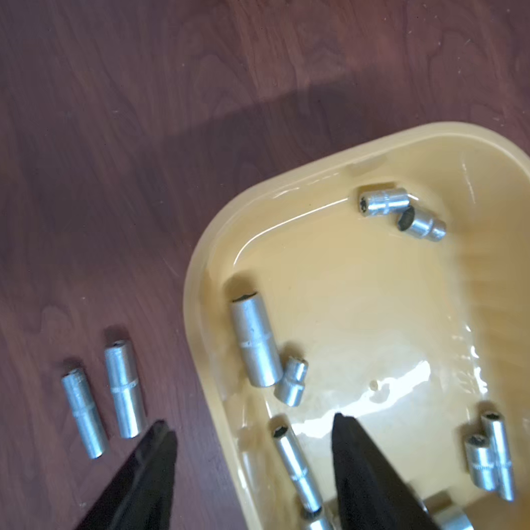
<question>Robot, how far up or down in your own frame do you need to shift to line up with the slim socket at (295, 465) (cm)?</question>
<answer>down: 11.3 centimeters</answer>
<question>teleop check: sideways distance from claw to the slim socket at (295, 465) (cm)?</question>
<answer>right: 2.1 centimeters</answer>
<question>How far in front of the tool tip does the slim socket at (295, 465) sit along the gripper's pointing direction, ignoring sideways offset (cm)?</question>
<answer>5.5 centimeters</answer>
